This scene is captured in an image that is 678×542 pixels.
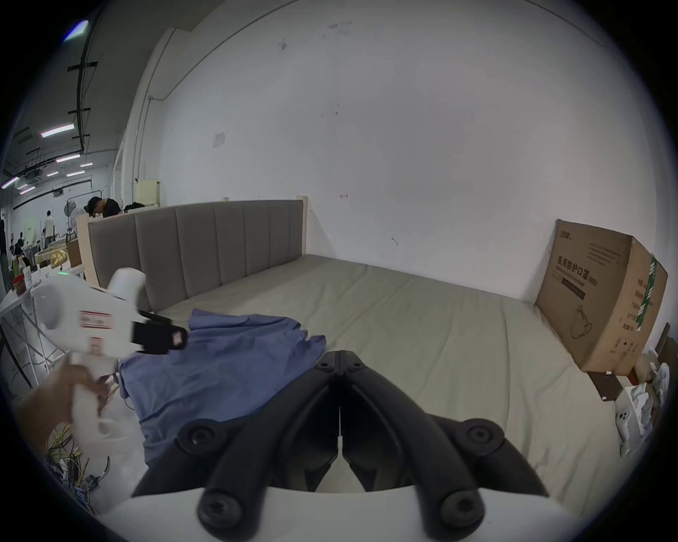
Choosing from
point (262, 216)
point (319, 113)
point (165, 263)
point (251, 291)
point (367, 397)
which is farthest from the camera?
point (319, 113)

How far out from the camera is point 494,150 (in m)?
0.685

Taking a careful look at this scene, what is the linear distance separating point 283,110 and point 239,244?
1083 mm

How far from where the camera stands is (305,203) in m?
1.223

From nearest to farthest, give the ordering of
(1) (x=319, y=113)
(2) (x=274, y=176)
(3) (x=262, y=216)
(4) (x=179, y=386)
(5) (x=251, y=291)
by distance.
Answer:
(4) (x=179, y=386) → (5) (x=251, y=291) → (3) (x=262, y=216) → (1) (x=319, y=113) → (2) (x=274, y=176)

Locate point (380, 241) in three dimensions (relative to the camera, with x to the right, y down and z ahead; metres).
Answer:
(0.236, -0.167, 1.113)

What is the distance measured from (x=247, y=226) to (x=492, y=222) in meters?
1.196

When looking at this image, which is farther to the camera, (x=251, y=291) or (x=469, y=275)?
(x=469, y=275)

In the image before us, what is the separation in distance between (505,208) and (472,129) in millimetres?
438

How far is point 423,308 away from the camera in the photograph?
2.289ft

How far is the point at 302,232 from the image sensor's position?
124.7cm

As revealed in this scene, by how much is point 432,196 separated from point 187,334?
1.095 m

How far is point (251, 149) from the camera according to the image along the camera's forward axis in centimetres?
132.7

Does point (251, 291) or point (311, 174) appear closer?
point (251, 291)

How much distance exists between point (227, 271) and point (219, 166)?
1.426m

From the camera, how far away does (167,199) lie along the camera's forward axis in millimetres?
2323

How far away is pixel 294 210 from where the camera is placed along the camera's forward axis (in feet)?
3.688

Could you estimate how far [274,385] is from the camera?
350mm

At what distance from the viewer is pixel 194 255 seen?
627 millimetres

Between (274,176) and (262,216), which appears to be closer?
(262,216)

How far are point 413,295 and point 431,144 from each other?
77.4cm

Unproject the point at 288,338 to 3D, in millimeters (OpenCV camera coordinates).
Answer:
(-126, 169, 478)

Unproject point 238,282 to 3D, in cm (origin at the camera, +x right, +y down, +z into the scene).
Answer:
(-44.0, 5.0, 80.7)
